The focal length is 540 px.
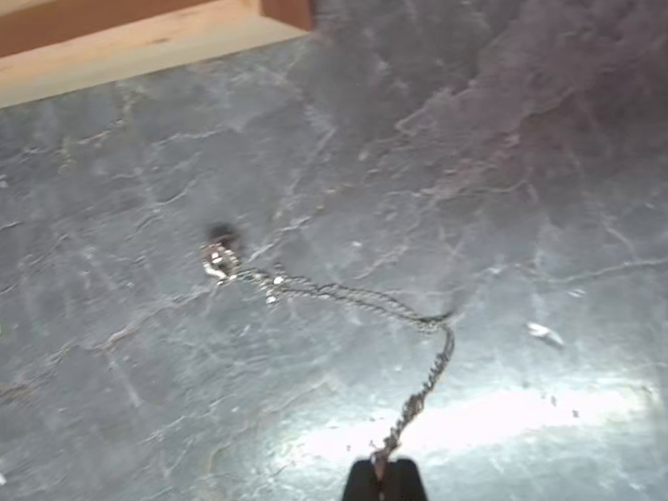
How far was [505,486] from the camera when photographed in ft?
0.606

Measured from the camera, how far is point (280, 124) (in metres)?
0.182

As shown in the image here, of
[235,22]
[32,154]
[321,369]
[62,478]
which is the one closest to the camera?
[235,22]

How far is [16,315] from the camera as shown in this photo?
0.238 meters

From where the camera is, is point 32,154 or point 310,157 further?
point 32,154

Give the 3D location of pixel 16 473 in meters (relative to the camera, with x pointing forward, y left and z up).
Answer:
(0.256, 0.134, -0.086)

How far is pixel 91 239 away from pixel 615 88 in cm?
19.2

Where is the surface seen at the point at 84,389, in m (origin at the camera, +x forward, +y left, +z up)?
(0.234, 0.098, -0.050)

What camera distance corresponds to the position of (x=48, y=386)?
0.789 feet

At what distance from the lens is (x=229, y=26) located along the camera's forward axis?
14.5 centimetres

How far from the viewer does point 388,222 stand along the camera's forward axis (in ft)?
0.583

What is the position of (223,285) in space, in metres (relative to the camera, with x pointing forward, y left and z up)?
(0.203, 0.039, -0.011)

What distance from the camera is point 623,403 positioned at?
0.544ft

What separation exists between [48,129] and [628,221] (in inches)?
8.18

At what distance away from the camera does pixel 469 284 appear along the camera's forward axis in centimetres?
17.3

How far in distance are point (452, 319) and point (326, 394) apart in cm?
5.3

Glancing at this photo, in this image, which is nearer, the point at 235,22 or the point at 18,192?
the point at 235,22

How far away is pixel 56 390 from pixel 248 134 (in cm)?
13.2

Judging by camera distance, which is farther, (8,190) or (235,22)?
(8,190)

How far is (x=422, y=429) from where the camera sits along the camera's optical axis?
0.190 m

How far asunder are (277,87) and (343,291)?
0.224 ft

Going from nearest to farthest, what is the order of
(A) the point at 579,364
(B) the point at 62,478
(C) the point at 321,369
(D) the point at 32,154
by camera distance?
(A) the point at 579,364 → (C) the point at 321,369 → (D) the point at 32,154 → (B) the point at 62,478

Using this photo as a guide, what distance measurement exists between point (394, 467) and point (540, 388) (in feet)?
0.323
